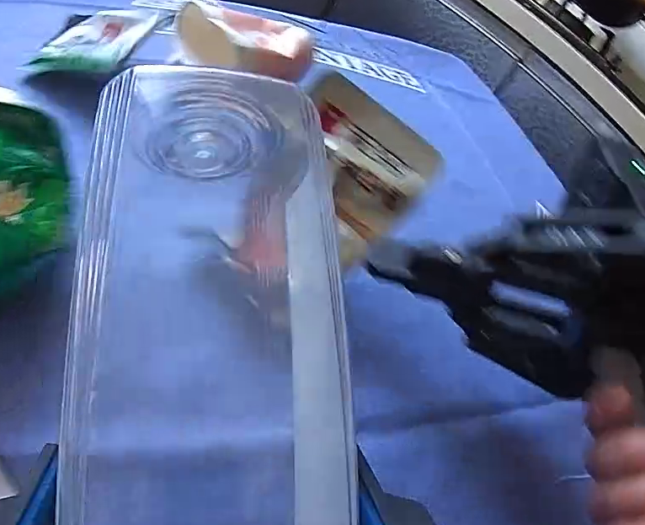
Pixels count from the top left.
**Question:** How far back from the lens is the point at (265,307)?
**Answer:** 110mm

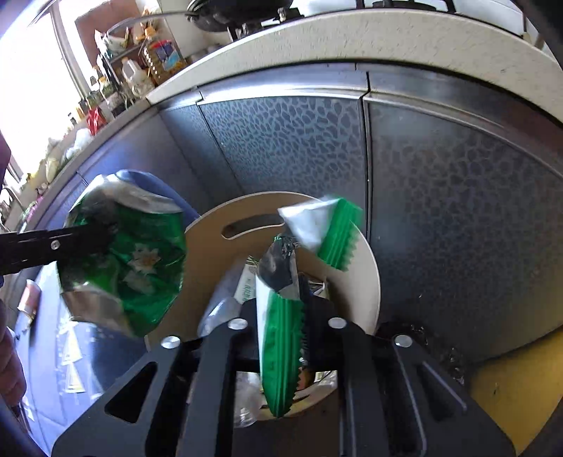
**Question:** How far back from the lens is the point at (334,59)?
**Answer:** 140mm

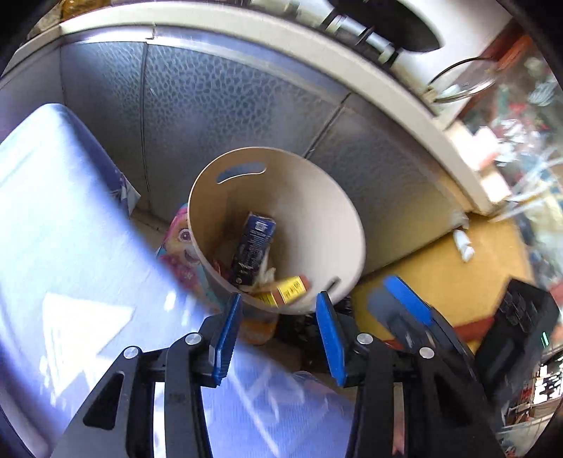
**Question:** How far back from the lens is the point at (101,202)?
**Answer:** 128mm

